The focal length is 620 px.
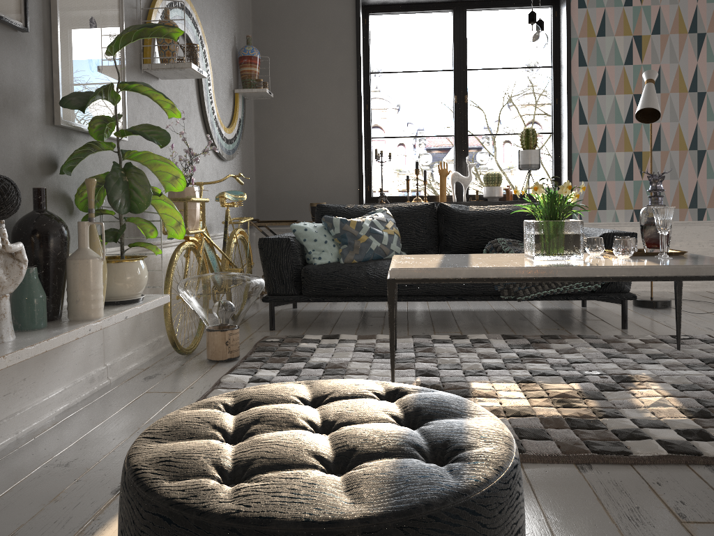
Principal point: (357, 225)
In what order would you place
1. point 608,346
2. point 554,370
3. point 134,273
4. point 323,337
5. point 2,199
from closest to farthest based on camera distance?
point 2,199
point 134,273
point 554,370
point 608,346
point 323,337

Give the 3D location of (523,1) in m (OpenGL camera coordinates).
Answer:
(1.49, 2.00, -5.49)

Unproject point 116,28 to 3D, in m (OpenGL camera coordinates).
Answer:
(-1.11, 0.91, -2.86)

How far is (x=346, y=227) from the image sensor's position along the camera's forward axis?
3.99 metres

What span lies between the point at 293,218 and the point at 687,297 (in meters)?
3.30

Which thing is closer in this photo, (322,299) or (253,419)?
(253,419)

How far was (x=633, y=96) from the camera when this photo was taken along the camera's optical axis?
5.25m

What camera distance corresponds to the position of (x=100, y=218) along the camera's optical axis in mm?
2723

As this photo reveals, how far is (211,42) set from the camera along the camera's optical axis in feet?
14.3

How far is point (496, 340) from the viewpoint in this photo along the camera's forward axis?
3.36 meters

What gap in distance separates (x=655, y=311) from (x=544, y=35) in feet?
7.90

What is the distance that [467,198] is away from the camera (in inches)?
220

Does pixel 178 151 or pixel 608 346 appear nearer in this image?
pixel 608 346

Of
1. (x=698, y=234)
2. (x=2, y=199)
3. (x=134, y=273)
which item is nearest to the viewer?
(x=2, y=199)

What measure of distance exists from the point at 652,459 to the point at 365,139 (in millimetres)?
4194

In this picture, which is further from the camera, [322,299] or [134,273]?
[322,299]

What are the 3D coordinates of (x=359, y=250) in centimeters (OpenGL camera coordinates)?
(2, -16, -398)

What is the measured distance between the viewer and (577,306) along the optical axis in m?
4.54

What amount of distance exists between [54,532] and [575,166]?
4797 millimetres

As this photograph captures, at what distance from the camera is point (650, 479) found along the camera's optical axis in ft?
5.52

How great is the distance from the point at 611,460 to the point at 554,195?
1.29 metres

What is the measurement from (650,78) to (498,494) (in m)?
4.18

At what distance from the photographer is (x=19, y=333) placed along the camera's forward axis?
6.18ft
